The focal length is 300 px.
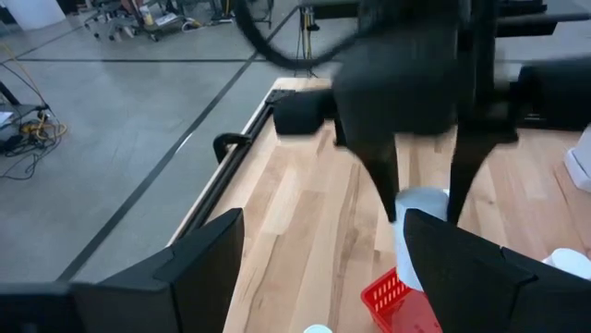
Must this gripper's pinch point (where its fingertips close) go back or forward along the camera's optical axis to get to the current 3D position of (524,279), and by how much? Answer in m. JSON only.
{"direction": "back", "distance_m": 0.051}

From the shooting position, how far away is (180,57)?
137.00 inches

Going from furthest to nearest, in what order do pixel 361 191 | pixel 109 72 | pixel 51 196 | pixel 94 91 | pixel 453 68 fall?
pixel 109 72 → pixel 94 91 → pixel 51 196 → pixel 361 191 → pixel 453 68

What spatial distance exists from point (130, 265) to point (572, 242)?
1672mm

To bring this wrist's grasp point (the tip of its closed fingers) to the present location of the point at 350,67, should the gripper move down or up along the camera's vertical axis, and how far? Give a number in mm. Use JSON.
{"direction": "up", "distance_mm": 63}

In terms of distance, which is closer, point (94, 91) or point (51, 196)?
point (51, 196)

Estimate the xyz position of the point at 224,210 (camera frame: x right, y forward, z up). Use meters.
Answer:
(-0.125, 0.512, -0.070)

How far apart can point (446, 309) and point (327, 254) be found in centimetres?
35.7

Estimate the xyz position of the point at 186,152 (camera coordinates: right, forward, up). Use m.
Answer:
(-0.795, 2.119, 0.121)

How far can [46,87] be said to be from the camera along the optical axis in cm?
327.6

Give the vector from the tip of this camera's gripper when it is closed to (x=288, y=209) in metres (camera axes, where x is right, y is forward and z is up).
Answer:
(-0.026, 0.388, -0.048)

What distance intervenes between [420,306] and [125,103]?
3.110 metres

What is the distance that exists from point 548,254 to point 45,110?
3.492 m

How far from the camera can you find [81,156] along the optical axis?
2.234 metres

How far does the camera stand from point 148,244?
1.566 metres

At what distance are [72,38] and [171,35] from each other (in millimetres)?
1752

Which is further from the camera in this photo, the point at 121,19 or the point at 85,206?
the point at 121,19

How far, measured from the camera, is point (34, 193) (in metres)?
1.979

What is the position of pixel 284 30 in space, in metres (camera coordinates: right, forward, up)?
(-0.165, 3.723, 1.736)

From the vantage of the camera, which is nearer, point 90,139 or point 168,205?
point 168,205

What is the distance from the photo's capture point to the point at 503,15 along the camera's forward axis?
83.2cm

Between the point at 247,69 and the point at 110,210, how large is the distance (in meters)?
1.854

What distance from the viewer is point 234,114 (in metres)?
2.426

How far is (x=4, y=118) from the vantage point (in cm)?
236.0

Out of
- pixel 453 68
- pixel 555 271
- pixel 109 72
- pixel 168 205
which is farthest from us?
pixel 109 72

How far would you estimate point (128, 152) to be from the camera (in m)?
2.202

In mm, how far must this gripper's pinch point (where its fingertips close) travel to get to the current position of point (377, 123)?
49
